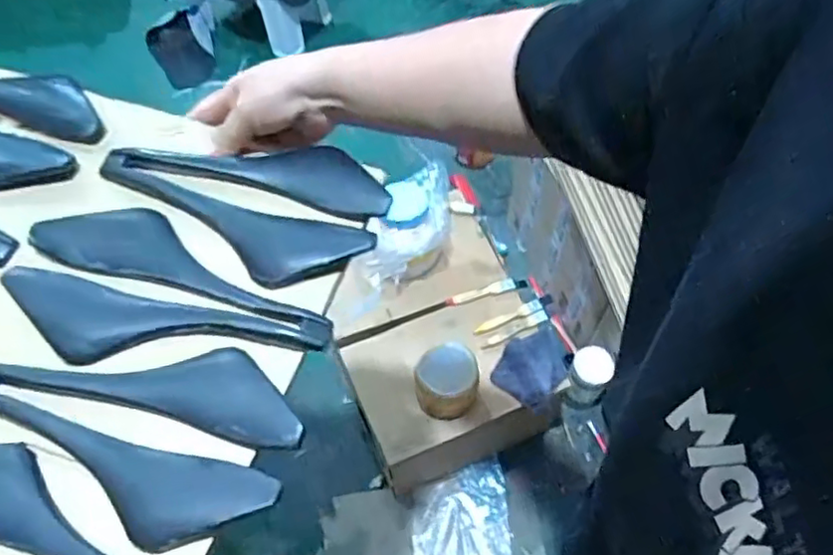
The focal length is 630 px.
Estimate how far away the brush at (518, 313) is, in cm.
117.4
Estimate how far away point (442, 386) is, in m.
1.008
